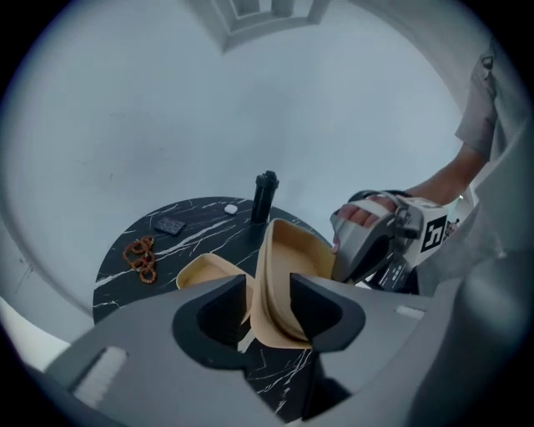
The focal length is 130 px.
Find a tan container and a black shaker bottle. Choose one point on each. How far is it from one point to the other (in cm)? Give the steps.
Tan container: pixel (206, 267), depth ≈ 28.1 cm
Black shaker bottle: pixel (268, 183), depth ≈ 42.8 cm
Difference across the image ≈ 28.4 cm
Depth difference = 42.8 − 28.1 = 14.7 cm
Distance = √(difference across the image² + depth difference²) = √(28.4² + 14.7²) = 32.0 cm
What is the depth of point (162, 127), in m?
0.341
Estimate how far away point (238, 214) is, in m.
0.528
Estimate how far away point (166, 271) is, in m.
0.245
